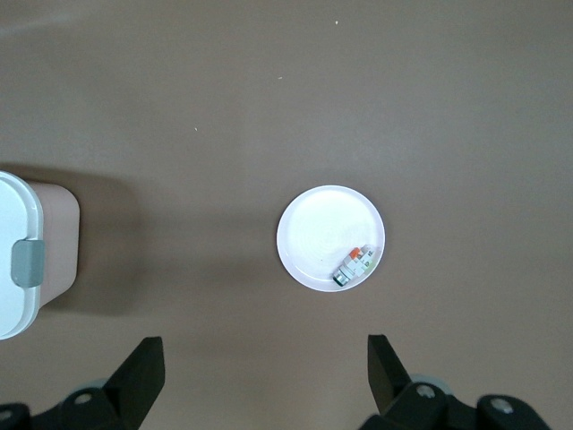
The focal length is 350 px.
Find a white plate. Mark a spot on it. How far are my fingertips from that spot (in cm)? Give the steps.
Where the fingertips would meet: pixel (265, 342), depth ≈ 16.4 cm
White plate: pixel (331, 219), depth ≈ 60.4 cm
Ahead = object depth - fingertip depth = 60.4 - 16.4 = 44.0 cm
Right of the fingertips ≈ 8.6 cm
Down from the fingertips ≈ -5.4 cm
Total distance = √(ahead² + right² + down²) = √(44.0² + 8.6² + (-5.4)²) = 45.2 cm
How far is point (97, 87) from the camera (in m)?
0.59
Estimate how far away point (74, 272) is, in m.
0.61
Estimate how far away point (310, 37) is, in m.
0.57
